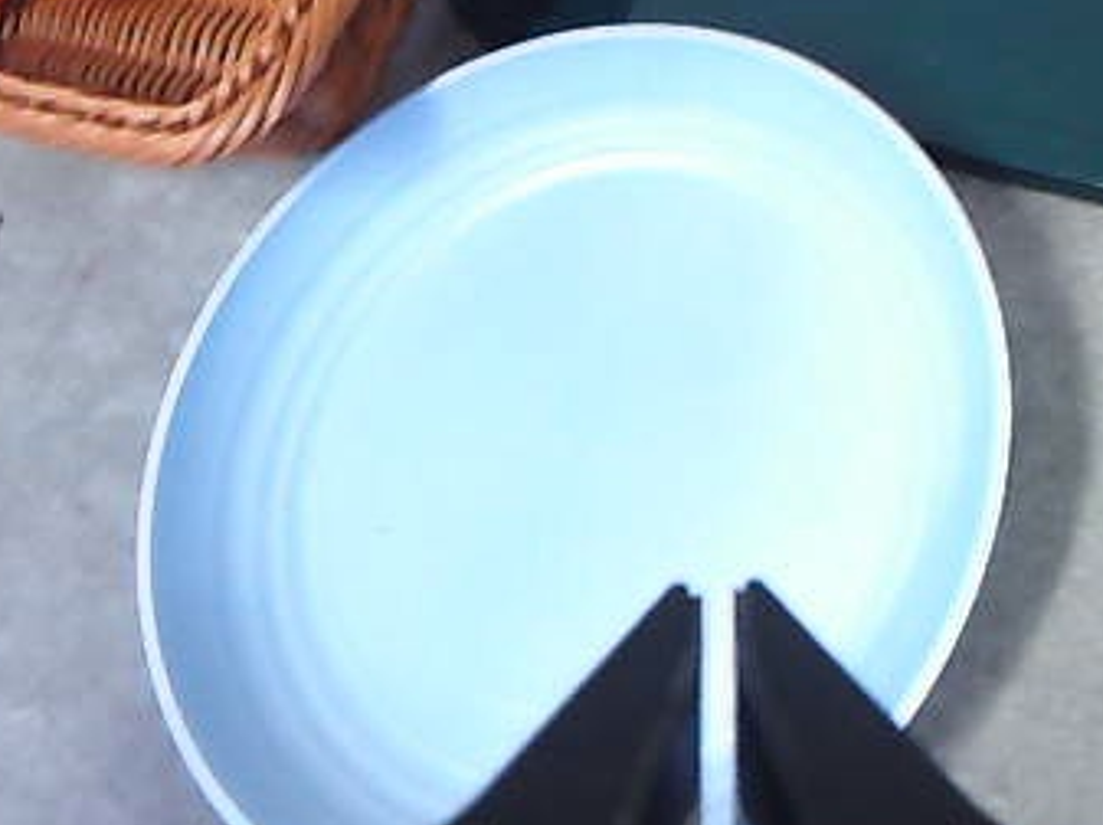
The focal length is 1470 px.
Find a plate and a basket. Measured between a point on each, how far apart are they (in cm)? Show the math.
Plate: at (630, 315), depth ≈ 34.4 cm
Basket: at (201, 27), depth ≈ 42.0 cm
Difference in the image plane ≈ 14.9 cm
Depth difference = 42.0 − 34.4 = 7.6 cm
Total distance = √(difference in the image plane² + depth difference²) = √(14.9² + 7.6²) = 16.7 cm
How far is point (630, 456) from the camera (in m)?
0.329
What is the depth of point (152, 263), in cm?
40.4
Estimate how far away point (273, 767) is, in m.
0.307
